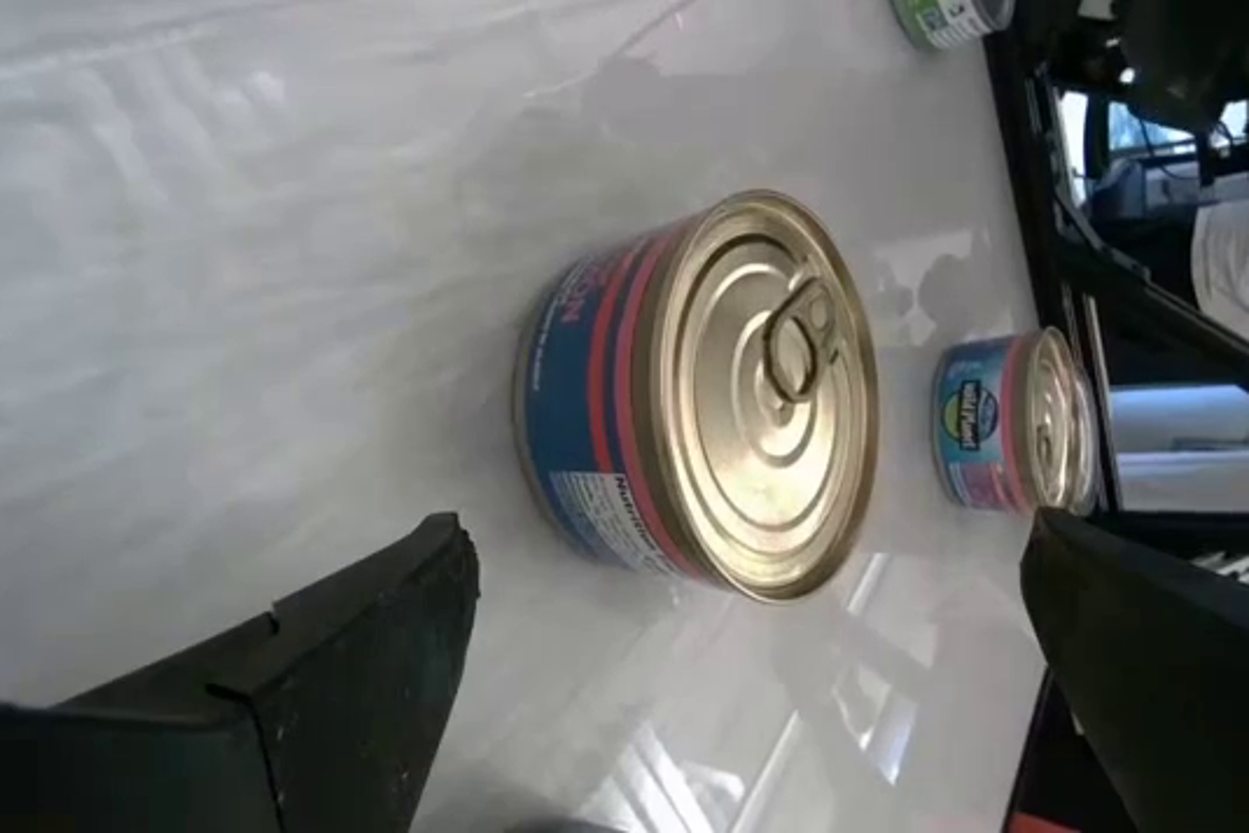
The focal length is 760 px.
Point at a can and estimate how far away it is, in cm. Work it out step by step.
Position in the image: (701, 402)
Edge pixels: (695, 215), (695, 579)
Span in pixels = 579 − 215 = 364 px
Actual span ≈ 7.0 cm
Depth = focal length × actual span / span in pixels = 760 × 7.0 / 364 = 14.6 cm
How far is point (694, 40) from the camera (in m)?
0.215
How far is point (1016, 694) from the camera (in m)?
0.446
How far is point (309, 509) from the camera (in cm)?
12.7
